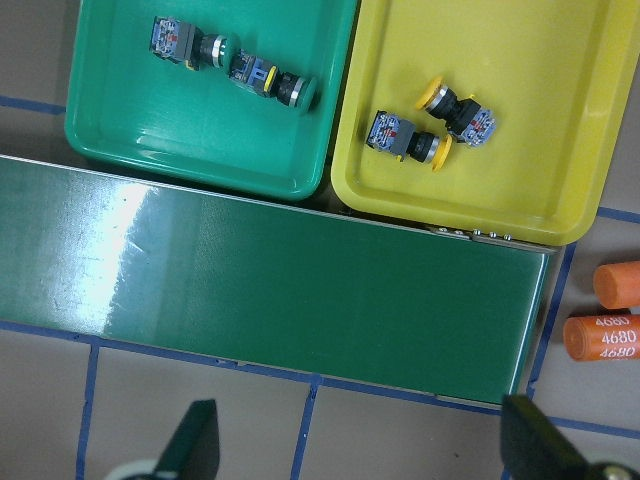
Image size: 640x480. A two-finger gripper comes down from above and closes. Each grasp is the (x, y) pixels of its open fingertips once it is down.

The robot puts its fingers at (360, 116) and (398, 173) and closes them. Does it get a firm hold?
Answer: No

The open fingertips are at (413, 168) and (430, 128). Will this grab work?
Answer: Yes

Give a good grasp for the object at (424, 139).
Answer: [[394, 170], [415, 114]]

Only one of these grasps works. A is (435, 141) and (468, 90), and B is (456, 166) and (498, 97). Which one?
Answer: B

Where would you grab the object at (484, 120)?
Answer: [[434, 73], [468, 155]]

